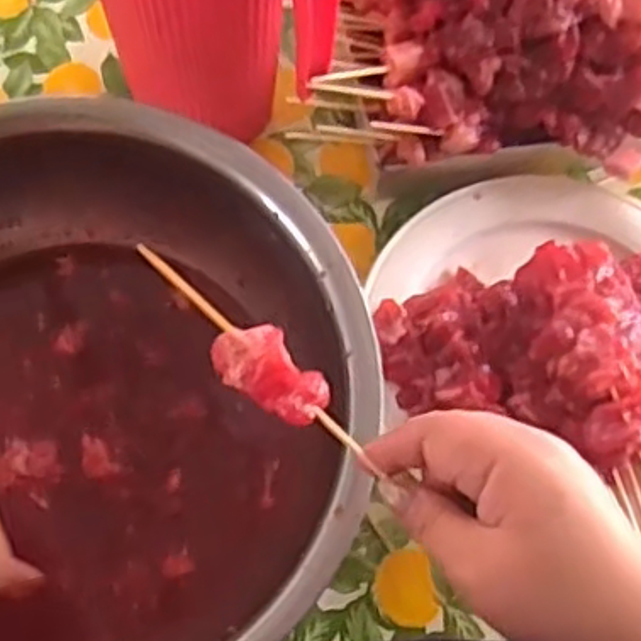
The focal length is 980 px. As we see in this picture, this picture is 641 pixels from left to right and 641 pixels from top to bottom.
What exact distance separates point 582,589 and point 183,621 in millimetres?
295

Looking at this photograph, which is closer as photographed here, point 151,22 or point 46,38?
point 151,22

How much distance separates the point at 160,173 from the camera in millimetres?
620

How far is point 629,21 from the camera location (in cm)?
65.4

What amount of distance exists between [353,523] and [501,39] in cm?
33.5

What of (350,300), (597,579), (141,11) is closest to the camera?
(597,579)

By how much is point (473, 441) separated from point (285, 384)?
0.303 feet

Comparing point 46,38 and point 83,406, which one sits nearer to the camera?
point 83,406

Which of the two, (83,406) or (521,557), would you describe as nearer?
(521,557)

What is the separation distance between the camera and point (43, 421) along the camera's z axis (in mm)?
627

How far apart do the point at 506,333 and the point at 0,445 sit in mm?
335

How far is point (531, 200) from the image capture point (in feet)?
2.30

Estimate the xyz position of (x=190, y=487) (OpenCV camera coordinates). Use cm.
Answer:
(-8.2, 10.6, 61.1)

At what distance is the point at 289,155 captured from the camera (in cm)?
72.8

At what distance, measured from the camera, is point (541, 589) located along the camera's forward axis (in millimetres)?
368

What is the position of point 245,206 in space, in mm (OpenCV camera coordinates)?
(-46, -69, 595)

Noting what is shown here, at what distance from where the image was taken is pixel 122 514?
1.988ft

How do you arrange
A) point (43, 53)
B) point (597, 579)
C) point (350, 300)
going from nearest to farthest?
point (597, 579) < point (350, 300) < point (43, 53)

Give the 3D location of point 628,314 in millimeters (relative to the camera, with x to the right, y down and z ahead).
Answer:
(189, -3, 621)

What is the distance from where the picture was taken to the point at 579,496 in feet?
1.26

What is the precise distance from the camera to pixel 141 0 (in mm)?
615

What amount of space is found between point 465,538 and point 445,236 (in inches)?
13.69

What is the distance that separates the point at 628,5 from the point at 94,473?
0.46 m
